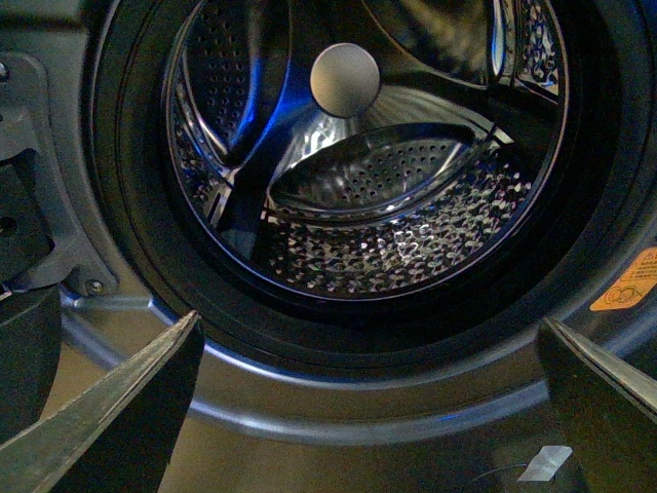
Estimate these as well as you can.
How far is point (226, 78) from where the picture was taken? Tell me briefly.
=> 0.606 meters.
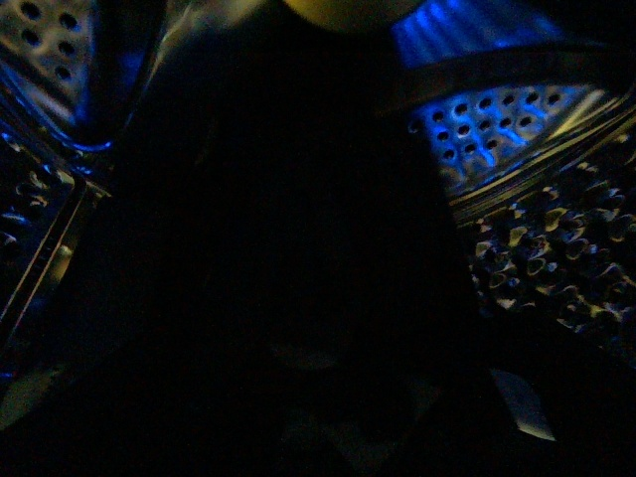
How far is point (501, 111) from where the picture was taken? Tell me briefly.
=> 0.310 meters.
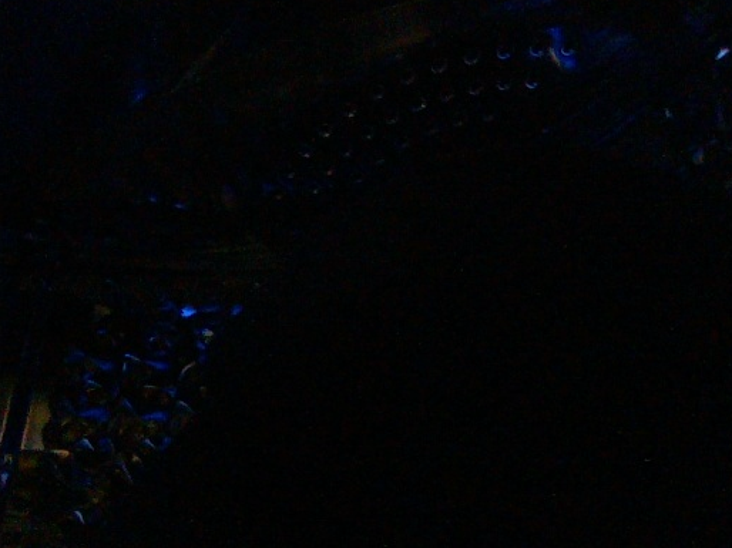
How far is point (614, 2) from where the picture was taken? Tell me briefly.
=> 0.316 meters.
